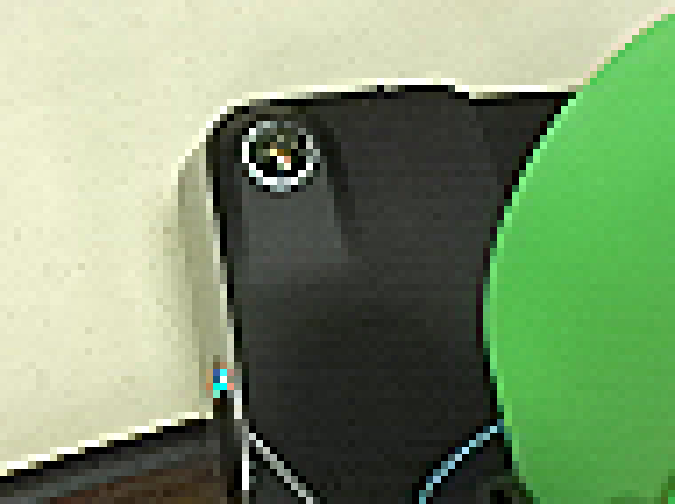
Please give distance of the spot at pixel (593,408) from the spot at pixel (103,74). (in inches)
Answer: They're about 30.7 in apart.
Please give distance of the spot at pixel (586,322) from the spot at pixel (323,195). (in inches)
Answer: They're about 14.4 in apart.
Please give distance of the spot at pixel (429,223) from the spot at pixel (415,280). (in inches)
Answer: They're about 1.9 in apart.
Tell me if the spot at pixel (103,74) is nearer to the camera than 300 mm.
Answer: no
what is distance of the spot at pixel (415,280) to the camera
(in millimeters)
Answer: Around 465 mm.
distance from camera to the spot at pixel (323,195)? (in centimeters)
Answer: About 48.6 cm from the camera.
